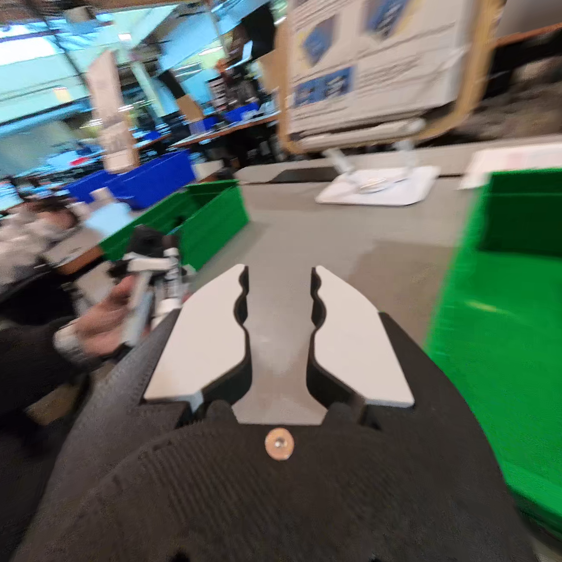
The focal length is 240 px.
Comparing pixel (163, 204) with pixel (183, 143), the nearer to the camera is pixel (163, 204).
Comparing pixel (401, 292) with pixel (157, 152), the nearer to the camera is pixel (401, 292).
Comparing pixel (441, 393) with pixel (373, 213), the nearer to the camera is pixel (441, 393).
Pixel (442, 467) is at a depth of 5.1 centimeters.
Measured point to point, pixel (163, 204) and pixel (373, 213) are 51.6 centimeters apart.
